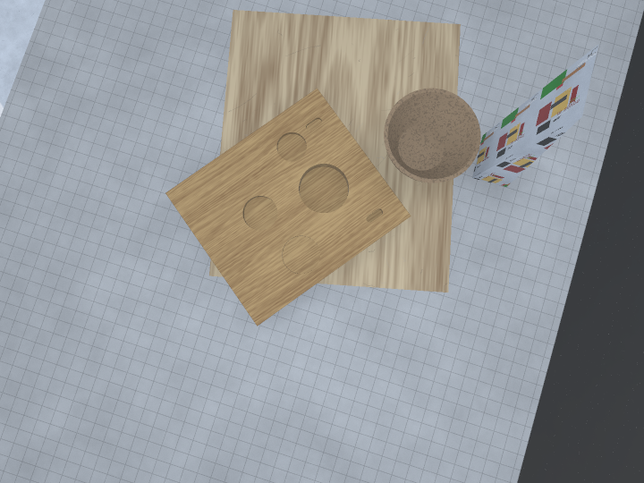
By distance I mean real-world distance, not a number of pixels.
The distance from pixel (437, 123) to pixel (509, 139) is 0.08 m.
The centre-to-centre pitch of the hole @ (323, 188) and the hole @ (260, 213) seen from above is 0.07 m.
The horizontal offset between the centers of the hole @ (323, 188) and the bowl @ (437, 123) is 0.12 m.
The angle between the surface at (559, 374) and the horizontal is 90°.
